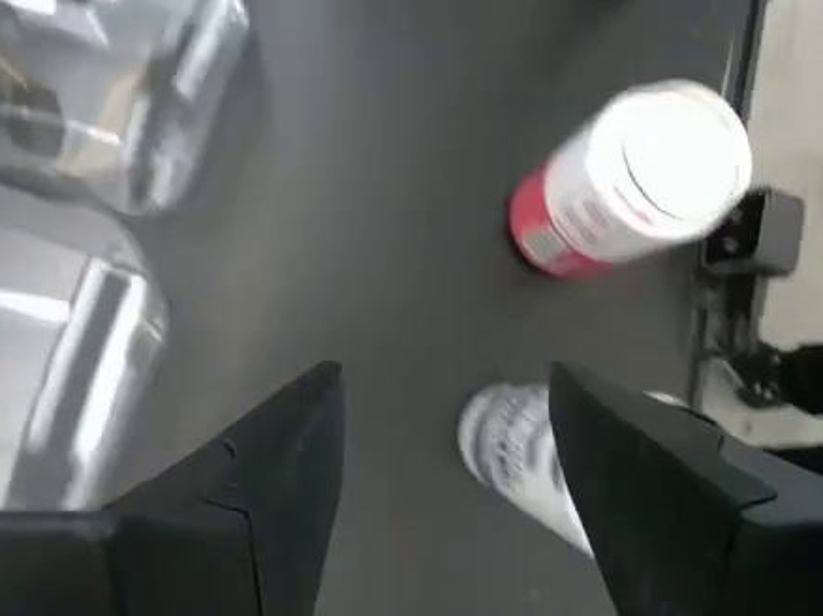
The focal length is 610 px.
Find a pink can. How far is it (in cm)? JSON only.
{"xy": [643, 181], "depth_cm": 24.1}
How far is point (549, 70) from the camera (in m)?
0.36
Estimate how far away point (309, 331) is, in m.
0.32
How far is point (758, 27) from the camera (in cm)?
39.6
